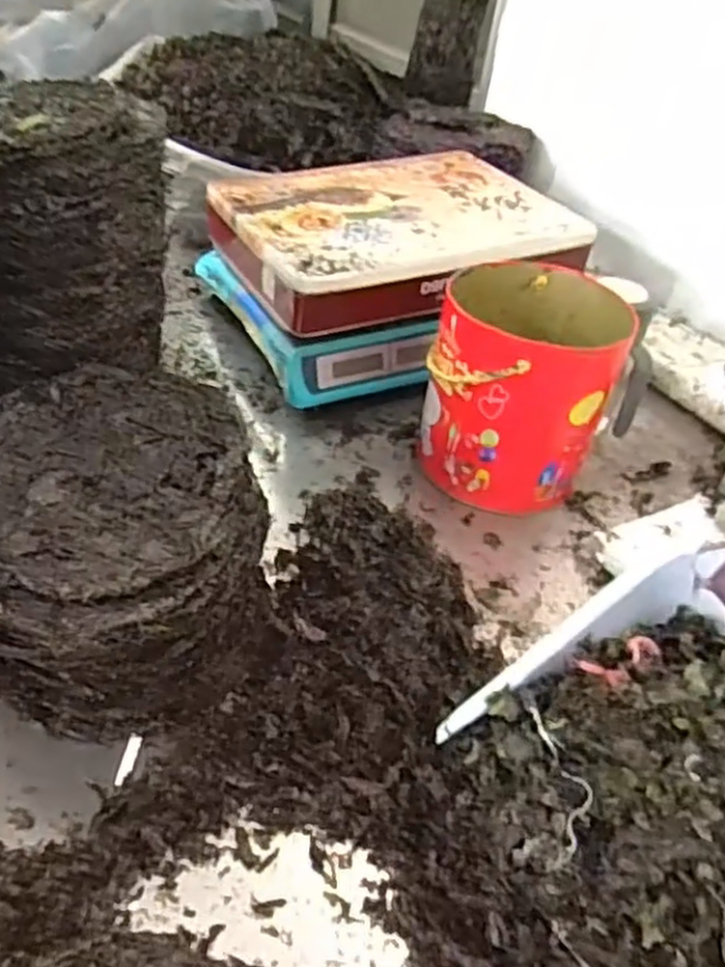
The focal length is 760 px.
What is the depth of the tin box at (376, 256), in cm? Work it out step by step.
Edges: (231, 266), (594, 225)
True size: about 43.0 cm
Apparent size = sqrt((594 - 231)^2 + (266 - 225)^2) = 365 px
Depth = focal length * true size / apparent size = 760 * 43.0 / 365 = 89.5 cm
